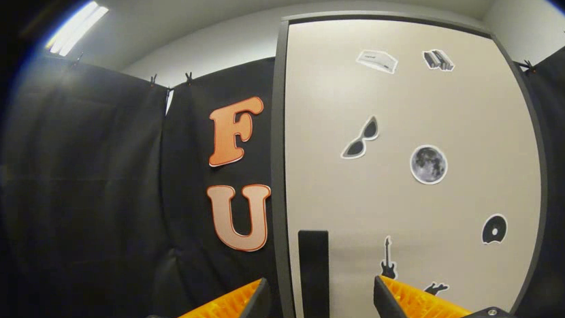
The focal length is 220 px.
Prompt: How far from the camera would you say the shoe cabinet at pixel column 414, row 207 is?
1: 62.5 centimeters
2: 19.6 centimeters
3: 11.0 centimeters
4: 35.0 centimeters
Response: 2

Prompt: I want to know how far the guitar at pixel column 387, row 263 is from the disc at pixel column 494, row 229.
1: 28.8 centimeters
2: 14.1 centimeters
3: 58.8 centimeters
4: 6.9 centimeters
Response: 2

Prompt: What's the camera depth reading for the moon at pixel column 428, row 164?
1: 11.0 centimeters
2: 6.1 centimeters
3: 19.9 centimeters
Response: 3

Prompt: Is the separation between pixel column 366, row 252 and the camera under 48 centimeters?
1: No
2: Yes
Response: 2

Prompt: From where this photo was taken, how far away is the tall black handle at pixel column 313, row 278?
1: 11.0 centimeters
2: 21.5 centimeters
Response: 2

Prompt: Which is the far one, the guitar at pixel column 387, row 263 or pixel column 180, row 79?
1: pixel column 180, row 79
2: the guitar at pixel column 387, row 263
Response: 1

Prompt: What's nearer the camera in this picture, pixel column 364, row 42 or pixel column 485, row 176?
1: pixel column 485, row 176
2: pixel column 364, row 42
Response: 1

Prompt: Estimate the true distance between the shoe cabinet at pixel column 414, row 207 and pixel column 366, row 252.
1: 4.7 centimeters
2: 7.5 centimeters
Response: 2

